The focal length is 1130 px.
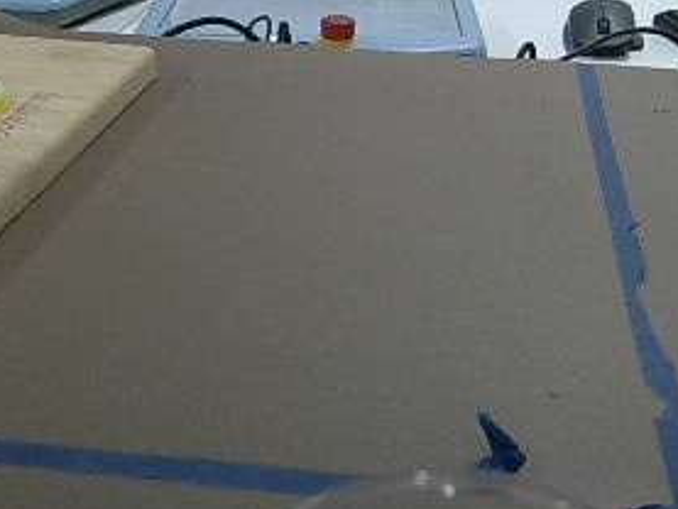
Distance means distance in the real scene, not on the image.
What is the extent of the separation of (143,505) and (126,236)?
0.157 meters

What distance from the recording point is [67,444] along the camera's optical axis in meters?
0.317

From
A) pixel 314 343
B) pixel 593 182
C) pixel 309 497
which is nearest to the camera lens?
pixel 309 497

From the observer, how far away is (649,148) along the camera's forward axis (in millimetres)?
533

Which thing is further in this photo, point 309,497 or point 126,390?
point 126,390

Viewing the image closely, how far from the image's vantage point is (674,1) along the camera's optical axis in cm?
121.8

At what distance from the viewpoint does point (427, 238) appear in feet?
1.439

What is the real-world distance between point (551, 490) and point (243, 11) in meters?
0.771

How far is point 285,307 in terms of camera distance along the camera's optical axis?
389 mm

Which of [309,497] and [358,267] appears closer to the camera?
[309,497]

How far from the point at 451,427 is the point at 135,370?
0.097 metres

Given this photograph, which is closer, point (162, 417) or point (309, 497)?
point (309, 497)

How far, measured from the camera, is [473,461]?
1.032ft

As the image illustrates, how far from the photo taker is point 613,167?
1.671 feet

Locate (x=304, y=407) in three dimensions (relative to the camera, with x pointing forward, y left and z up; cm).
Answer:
(33.6, 1.0, -4.4)

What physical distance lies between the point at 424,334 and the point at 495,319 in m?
0.027

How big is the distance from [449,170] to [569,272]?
0.102m

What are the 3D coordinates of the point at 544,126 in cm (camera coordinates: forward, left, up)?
(55.5, -10.2, 6.3)

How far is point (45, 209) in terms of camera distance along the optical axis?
17.77 inches

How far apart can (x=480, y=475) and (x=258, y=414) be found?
0.068 metres

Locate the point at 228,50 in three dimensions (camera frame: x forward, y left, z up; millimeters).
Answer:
(648, 64, 118)

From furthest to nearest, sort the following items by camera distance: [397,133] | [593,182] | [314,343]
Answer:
[397,133] → [593,182] → [314,343]

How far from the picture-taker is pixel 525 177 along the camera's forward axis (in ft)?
1.631
